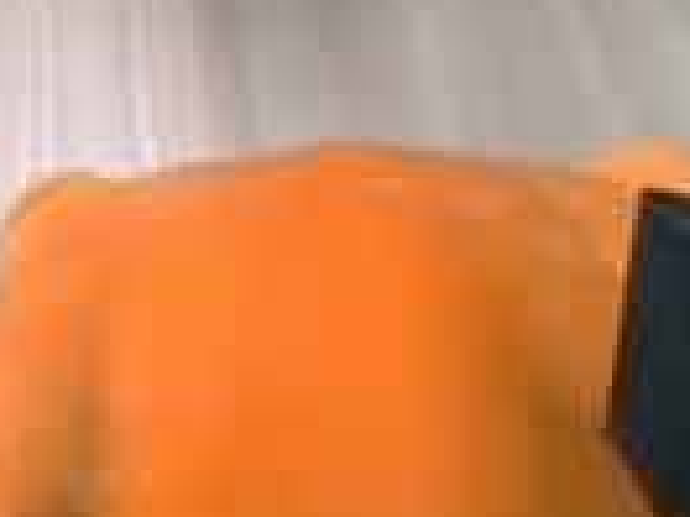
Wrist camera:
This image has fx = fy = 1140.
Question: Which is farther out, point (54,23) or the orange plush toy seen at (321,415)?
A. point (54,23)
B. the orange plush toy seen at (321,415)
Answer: A

